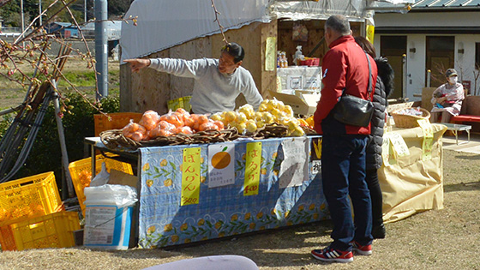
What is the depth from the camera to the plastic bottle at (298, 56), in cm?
1048.4
